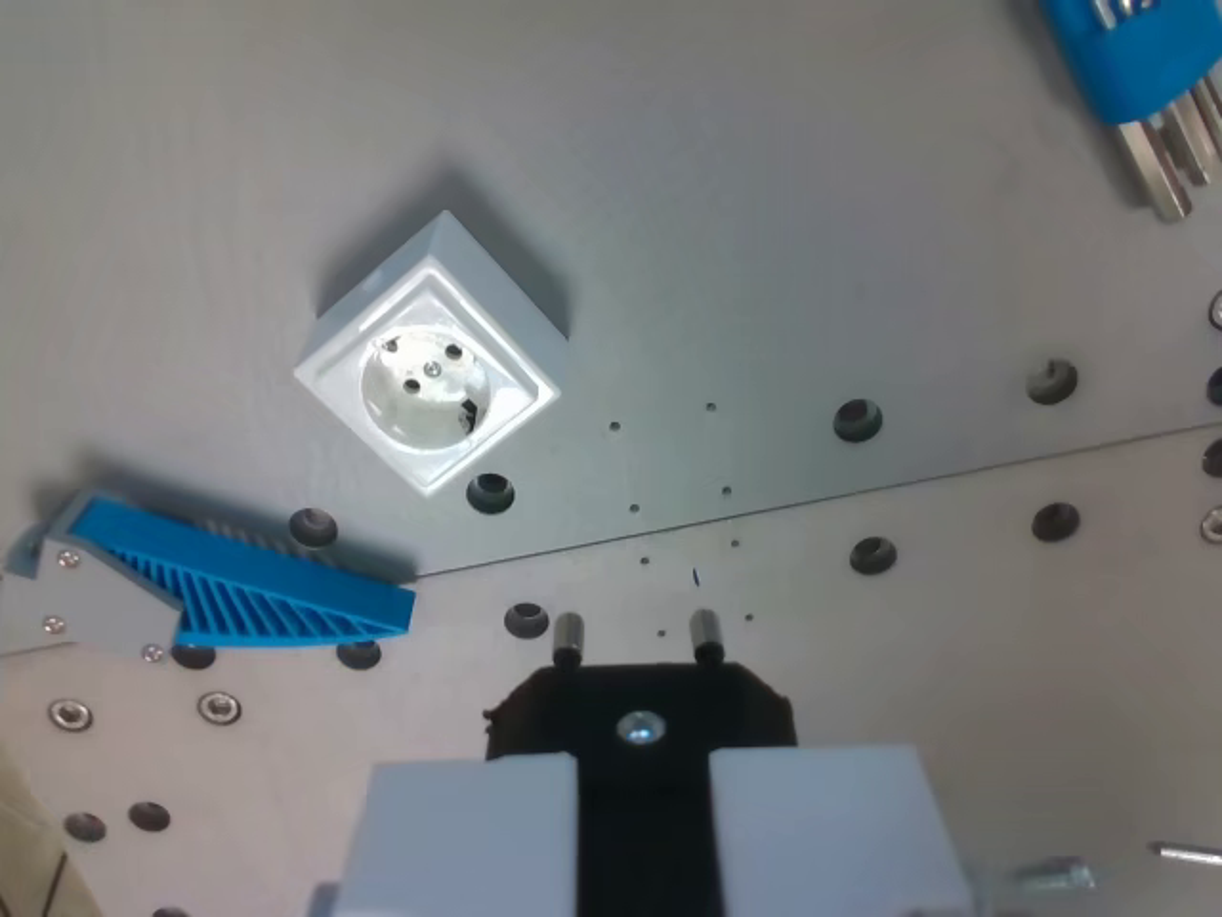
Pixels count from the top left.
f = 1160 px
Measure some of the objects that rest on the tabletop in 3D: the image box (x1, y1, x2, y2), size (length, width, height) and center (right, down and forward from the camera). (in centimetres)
white power socket: [294, 212, 567, 495]; [6.2, 6.1, 5.2]; [-5.7, -3.8, 38.3] cm
blue plastic clamp: [69, 499, 414, 648]; [12.1, 3.2, 3.5]; [-13.7, 4.7, 43.7] cm

